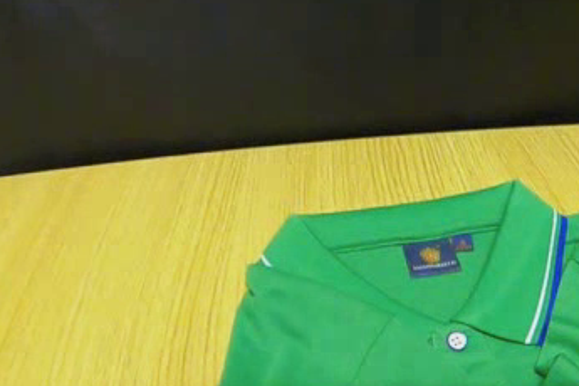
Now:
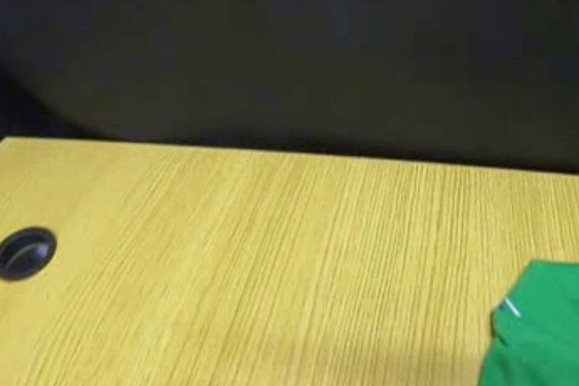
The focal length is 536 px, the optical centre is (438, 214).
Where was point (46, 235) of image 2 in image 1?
out of view
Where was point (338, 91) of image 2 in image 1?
[106, 94]
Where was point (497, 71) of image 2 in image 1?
[241, 45]
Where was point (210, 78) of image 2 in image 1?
[2, 103]
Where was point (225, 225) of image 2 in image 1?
[18, 234]
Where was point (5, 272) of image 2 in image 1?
out of view
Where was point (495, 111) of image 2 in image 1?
[252, 87]
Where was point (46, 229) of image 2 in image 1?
out of view
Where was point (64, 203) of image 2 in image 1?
out of view
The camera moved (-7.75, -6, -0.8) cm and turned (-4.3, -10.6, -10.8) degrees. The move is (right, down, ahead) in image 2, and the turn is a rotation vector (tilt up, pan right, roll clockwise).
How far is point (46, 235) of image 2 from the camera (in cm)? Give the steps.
Match in image 1: out of view, so can't triangulate
Depth ≈ 28.9 cm
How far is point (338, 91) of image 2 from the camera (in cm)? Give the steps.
Match in image 1: (106, 94)
Lens distortion: too large to triangulate
Depth ≈ 34.3 cm
